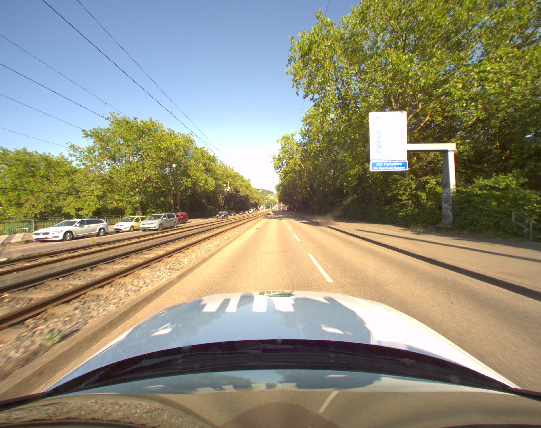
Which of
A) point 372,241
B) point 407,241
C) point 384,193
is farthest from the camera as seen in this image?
point 384,193

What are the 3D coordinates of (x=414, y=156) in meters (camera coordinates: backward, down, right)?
(-16.12, -4.37, 11.07)

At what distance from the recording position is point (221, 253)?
7.55m

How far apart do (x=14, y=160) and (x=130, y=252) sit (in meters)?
59.3

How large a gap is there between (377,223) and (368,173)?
4.03 meters

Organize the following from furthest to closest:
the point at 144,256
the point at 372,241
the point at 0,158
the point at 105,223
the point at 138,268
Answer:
the point at 0,158 > the point at 105,223 > the point at 372,241 > the point at 144,256 > the point at 138,268

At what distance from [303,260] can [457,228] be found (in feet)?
30.7

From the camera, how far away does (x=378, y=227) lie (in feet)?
47.0

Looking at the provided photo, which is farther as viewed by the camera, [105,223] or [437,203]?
[105,223]

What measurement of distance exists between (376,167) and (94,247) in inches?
549

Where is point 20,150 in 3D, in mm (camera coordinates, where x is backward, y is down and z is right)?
(-43278, -12537, -50352)

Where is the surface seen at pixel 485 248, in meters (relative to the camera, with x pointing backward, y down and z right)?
(-6.85, 1.09, 7.00)

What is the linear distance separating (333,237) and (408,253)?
15.4ft

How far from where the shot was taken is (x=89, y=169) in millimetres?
28737

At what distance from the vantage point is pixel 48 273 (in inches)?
190

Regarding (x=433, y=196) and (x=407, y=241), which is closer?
(x=407, y=241)

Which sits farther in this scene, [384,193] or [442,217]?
[384,193]

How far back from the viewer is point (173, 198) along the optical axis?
44699mm

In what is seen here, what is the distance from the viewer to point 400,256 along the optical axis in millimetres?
6767

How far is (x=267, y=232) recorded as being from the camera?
571 inches

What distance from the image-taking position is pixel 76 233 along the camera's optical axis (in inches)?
597

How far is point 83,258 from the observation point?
20.8 feet

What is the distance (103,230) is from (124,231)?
3501 mm
